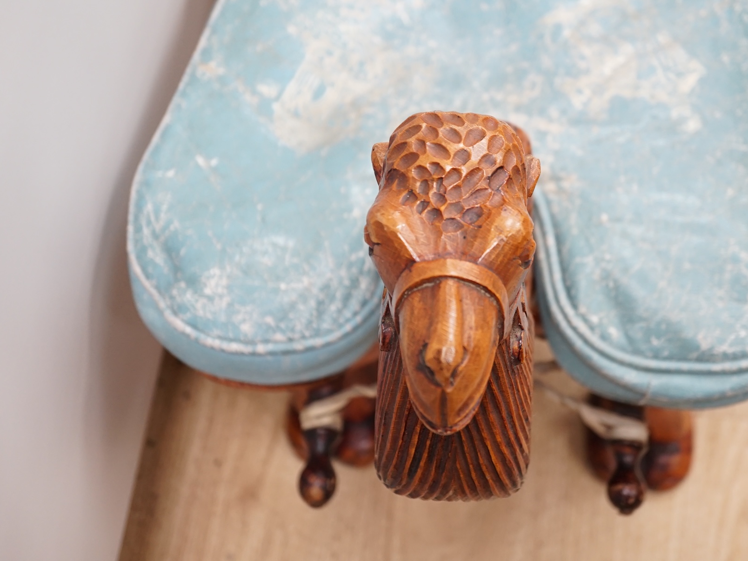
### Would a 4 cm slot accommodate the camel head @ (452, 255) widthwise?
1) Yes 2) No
2) No

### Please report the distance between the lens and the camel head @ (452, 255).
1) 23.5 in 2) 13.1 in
1) 23.5 in

